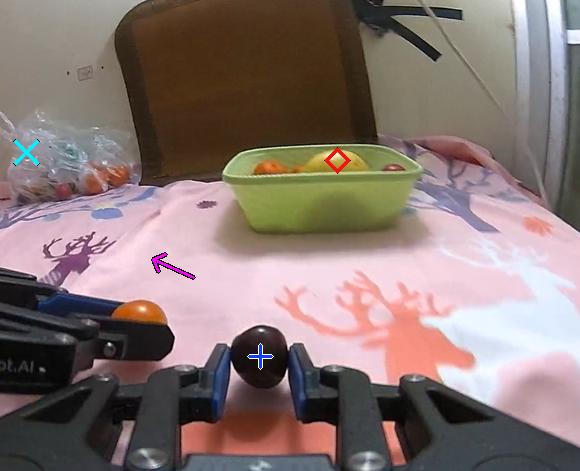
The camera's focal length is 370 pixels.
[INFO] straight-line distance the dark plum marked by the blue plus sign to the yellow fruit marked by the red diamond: 21 cm
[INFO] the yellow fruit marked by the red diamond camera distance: 30 cm
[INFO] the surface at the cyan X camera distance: 51 cm
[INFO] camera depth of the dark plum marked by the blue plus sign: 13 cm
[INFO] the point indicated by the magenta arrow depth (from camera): 28 cm
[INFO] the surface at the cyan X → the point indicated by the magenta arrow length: 46 cm
